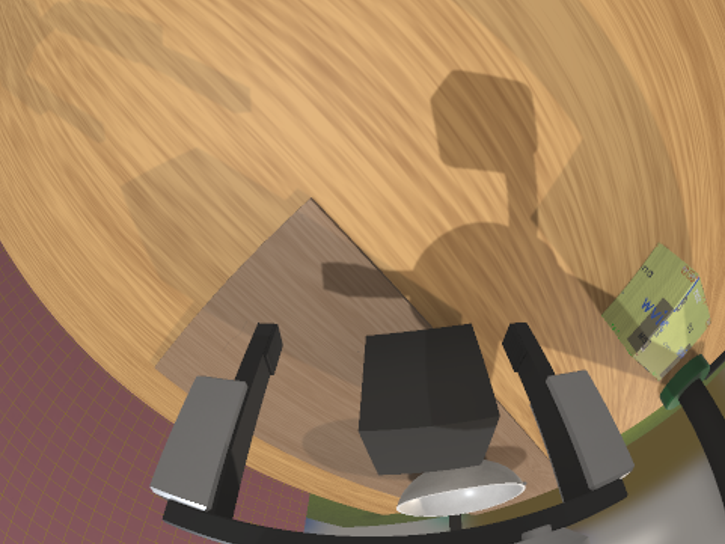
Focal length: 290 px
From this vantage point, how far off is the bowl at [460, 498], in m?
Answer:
0.28 meters
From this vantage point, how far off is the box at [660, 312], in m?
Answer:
0.10 meters
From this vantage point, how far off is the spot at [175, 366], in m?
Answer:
0.20 meters
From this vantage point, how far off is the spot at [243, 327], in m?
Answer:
0.17 meters
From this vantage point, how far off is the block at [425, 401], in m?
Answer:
0.12 meters
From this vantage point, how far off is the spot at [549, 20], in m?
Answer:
0.07 meters
